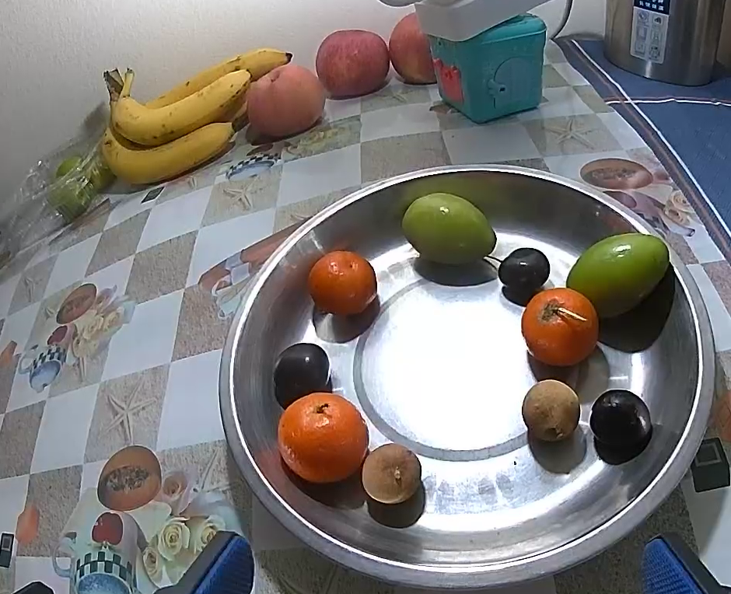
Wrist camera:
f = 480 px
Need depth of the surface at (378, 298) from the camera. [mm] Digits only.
276

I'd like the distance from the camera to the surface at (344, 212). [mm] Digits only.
289

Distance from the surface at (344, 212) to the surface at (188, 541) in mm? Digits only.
205

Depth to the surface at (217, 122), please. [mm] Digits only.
450

